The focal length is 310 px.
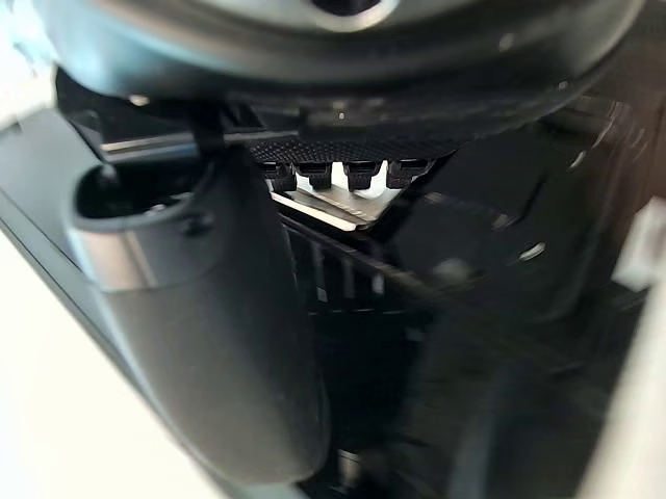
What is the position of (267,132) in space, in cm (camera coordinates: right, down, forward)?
(-1.4, -2.3, 6.0)

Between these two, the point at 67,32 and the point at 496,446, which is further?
the point at 496,446

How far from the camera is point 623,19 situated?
4.6 centimetres

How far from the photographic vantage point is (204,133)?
0.051 metres

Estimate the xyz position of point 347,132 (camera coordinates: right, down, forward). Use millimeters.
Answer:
(1, -23, 61)

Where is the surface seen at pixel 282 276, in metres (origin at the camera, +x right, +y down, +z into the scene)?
(-0.012, 0.005, 0.062)

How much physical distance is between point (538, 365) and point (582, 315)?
1.49 inches

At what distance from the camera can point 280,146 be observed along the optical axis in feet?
0.221

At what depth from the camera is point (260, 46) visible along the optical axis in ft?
0.142

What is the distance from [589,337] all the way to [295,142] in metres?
0.184

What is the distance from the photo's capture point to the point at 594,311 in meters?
0.169

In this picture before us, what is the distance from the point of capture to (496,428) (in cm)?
15.3

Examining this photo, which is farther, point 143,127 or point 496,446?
point 496,446

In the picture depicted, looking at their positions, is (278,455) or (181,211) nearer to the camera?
(181,211)

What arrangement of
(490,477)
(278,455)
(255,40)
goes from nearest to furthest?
1. (255,40)
2. (278,455)
3. (490,477)

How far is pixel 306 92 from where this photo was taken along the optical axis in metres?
0.050

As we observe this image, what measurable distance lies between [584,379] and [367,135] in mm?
174

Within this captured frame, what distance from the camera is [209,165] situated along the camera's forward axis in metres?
0.051

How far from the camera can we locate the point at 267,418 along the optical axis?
66 mm

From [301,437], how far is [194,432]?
0.079ft

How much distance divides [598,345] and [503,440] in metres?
0.071

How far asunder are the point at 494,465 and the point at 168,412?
152 mm

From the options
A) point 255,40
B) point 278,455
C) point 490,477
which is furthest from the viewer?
point 490,477
